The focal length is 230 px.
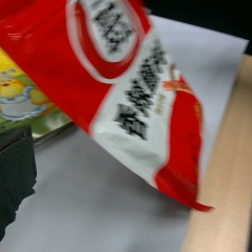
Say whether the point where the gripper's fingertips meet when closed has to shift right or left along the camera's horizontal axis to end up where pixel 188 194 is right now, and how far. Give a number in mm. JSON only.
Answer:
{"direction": "right", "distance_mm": 39}

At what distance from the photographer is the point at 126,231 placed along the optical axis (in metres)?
0.17

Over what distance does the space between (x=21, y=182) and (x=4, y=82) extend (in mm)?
210

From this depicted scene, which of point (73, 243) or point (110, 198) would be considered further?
point (110, 198)

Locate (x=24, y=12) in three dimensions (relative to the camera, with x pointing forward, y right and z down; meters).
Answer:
(0.119, -0.053, -0.059)

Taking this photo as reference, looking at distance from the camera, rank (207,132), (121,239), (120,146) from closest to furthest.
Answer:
(120,146) → (121,239) → (207,132)

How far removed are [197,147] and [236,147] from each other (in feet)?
0.28

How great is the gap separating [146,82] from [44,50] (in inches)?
3.51

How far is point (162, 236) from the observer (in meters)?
0.17

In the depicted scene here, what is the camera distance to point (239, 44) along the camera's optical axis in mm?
425

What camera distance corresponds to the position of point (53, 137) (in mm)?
228

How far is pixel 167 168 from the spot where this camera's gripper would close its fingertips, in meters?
0.07

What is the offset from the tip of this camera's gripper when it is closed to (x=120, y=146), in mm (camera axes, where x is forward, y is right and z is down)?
(31, -13, 5)

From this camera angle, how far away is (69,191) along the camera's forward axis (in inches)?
7.47

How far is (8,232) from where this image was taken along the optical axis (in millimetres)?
162

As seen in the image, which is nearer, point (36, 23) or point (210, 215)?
point (36, 23)

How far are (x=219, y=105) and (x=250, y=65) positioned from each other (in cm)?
17.3

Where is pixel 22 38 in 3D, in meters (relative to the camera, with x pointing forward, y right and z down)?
(0.117, -0.053, -0.045)

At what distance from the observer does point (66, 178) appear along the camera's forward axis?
19.7cm

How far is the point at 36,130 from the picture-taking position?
213 millimetres

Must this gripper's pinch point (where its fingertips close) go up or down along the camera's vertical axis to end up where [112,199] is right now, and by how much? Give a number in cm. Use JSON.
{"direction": "down", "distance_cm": 5.4}

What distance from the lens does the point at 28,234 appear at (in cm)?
16.3

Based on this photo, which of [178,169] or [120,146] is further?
[178,169]

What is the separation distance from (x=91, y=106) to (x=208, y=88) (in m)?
0.23

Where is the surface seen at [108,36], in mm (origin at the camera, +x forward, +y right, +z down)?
(156, -12, -62)

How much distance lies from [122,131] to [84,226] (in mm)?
80

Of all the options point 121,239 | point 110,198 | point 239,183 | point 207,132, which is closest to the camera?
point 121,239
